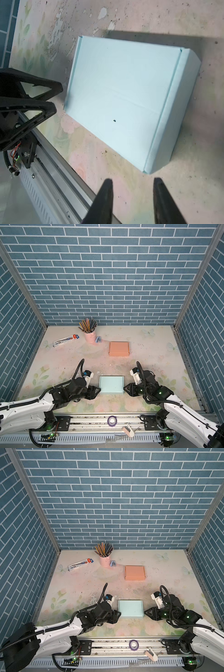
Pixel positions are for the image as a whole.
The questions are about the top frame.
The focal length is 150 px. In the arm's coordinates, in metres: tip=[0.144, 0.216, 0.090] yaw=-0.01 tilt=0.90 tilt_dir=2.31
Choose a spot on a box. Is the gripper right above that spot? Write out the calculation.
Box: pixel (128, 97)
Going straight down, the gripper lands at: (180, 160)
Gap right in the image ~ -0.031 m
Gap up in the image ~ 0.059 m
Image right, in the arm's axes = (cos(yaw), sin(yaw)) = (cos(-0.01), sin(-0.01)) = (1.000, -0.010)
Image up, in the arm's axes = (-sin(yaw), cos(yaw)) = (0.010, 1.000)
Move = gap right * image right + gap up * image up = -0.031 * (1.000, -0.010) + 0.059 * (0.010, 1.000) = (-0.030, 0.059) m
Target = tip + move = (0.144, 0.216) + (-0.030, 0.059) = (0.114, 0.275) m
Length of the move = sqrt((-0.030)**2 + 0.059**2) = 0.066 m
Lined up (within 0.02 m)? 0.066 >= 0.02, so no
